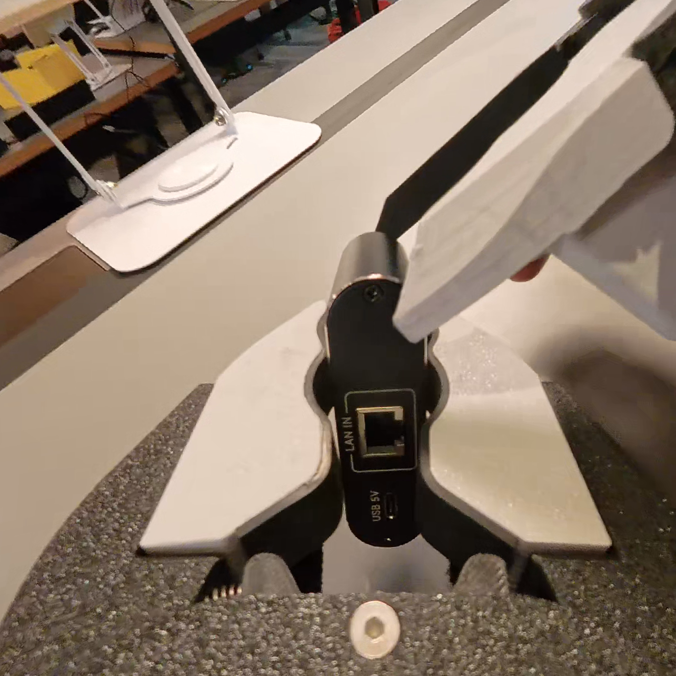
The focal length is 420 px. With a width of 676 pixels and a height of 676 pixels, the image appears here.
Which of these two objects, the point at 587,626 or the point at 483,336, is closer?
the point at 587,626

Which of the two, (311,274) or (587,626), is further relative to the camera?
(311,274)

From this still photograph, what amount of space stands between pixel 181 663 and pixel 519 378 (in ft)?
0.252

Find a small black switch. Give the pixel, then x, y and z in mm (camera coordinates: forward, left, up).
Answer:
[378, 437], at (100, -10, -23)

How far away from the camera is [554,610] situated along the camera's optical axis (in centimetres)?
4.9

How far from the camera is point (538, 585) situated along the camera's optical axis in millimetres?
57

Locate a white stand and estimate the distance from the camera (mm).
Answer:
(195, 186), 398 mm

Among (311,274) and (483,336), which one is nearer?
(483,336)

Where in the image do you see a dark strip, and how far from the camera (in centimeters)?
(419, 55), 46.6 centimeters

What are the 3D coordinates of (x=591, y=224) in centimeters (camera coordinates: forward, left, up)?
(7.1, -4.6, 2.0)

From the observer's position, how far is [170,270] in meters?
0.338

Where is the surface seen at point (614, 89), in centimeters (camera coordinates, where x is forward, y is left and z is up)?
(6.1, -4.2, 3.8)

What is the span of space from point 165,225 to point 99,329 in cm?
11.1

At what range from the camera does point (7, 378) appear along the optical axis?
12.27 inches

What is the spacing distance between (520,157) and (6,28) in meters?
0.419

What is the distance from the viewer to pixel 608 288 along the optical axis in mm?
78

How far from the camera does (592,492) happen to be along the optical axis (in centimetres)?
6.6

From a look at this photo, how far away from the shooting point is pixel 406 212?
16.6 cm

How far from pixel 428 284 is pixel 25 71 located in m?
1.926

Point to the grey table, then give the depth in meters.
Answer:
[255, 300], 0.284 meters

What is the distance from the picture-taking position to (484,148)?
0.146m
